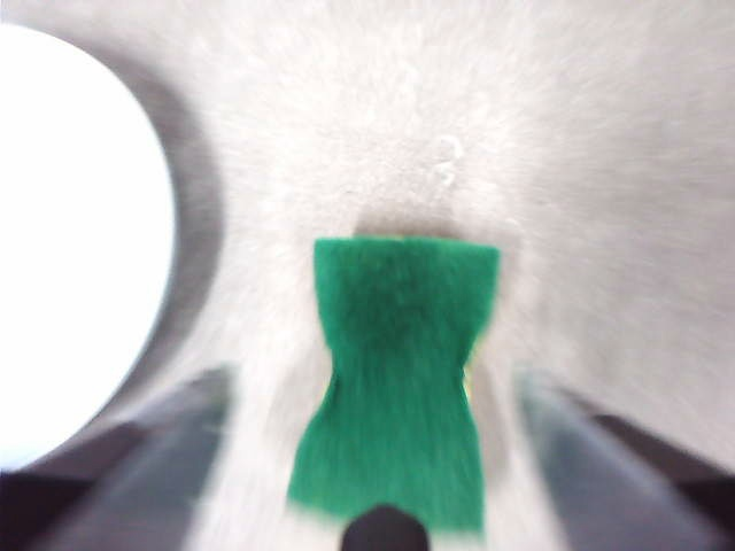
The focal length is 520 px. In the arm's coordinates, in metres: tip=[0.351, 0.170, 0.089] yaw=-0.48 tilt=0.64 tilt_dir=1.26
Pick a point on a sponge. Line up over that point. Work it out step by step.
Sponge: pixel (401, 385)
Where the gripper would land: (390, 383)
Gap right in the picture ≈ 0.004 m
Gap up in the picture ≈ 0.000 m
Picture right, in the arm's axes = (cos(yaw), sin(yaw)) = (cos(-0.48), sin(-0.48)) = (0.887, -0.462)
Picture up, in the arm's axes = (-sin(yaw), cos(yaw)) = (0.462, 0.887)
Move = gap right × picture right + gap up × picture up = 0.004 × (0.887, -0.462) + 0.000 × (0.462, 0.887) = (0.004, -0.002) m
Target = tip + move = (0.351, 0.170) + (0.004, -0.002) = (0.355, 0.168) m
Length of the move = √(0.004² + (-0.002)²) = 0.004 m
Lined up to begin with (within 0.02 m)? 0.004 < 0.02, so yes
